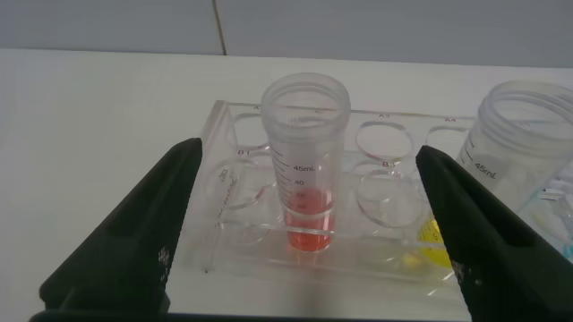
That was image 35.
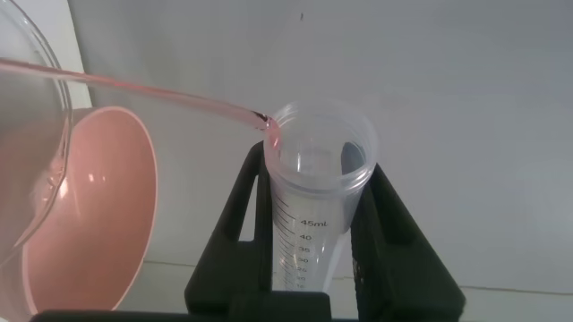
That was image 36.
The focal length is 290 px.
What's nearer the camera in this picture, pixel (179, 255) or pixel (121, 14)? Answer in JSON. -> {"answer": "pixel (121, 14)"}
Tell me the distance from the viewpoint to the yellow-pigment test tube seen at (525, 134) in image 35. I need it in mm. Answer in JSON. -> {"answer_mm": 96}
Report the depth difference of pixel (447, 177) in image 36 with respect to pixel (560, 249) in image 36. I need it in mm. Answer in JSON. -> {"answer_mm": -57}
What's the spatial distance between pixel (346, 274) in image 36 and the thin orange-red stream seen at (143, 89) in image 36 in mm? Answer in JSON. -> {"answer_mm": 331}
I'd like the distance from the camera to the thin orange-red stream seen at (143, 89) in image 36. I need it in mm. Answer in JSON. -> {"answer_mm": 269}
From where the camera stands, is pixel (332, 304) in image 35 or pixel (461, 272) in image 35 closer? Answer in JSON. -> {"answer": "pixel (461, 272) in image 35"}
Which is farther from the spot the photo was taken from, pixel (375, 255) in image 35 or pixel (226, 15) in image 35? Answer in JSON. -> {"answer": "pixel (226, 15) in image 35"}
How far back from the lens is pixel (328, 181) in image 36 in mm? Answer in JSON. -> {"answer_mm": 88}
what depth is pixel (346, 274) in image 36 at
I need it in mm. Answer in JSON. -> {"answer_mm": 393}
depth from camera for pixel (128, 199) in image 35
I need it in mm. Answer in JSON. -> {"answer_mm": 84}
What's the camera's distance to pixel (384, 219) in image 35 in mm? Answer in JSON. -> {"answer_mm": 194}
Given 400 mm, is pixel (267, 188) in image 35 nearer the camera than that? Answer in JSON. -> {"answer": true}
